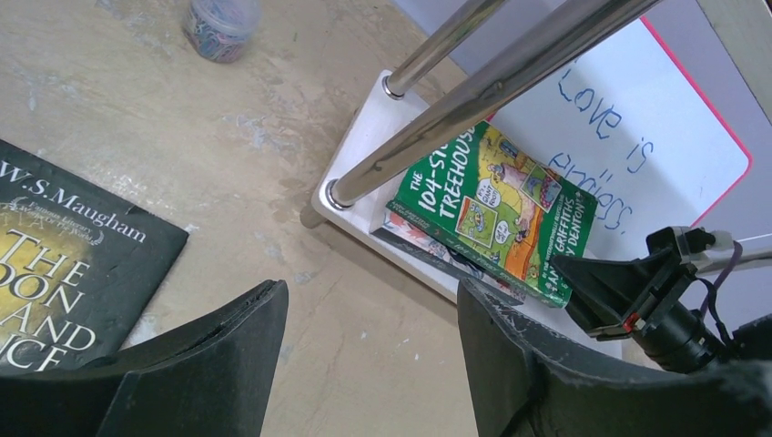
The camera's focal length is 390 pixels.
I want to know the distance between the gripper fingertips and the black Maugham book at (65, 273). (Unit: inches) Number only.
9.3

